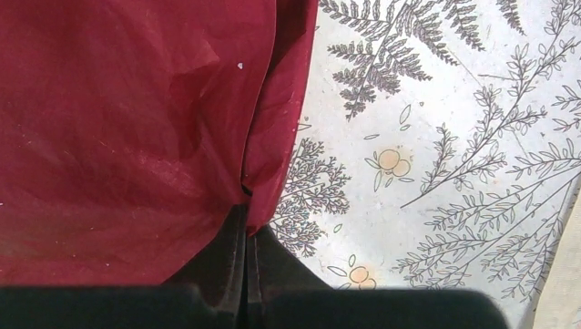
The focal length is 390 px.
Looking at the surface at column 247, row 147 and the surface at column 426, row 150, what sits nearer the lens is the surface at column 247, row 147.
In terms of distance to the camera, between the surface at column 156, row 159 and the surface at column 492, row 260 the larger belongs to the surface at column 492, row 260.
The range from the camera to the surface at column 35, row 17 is 154mm.
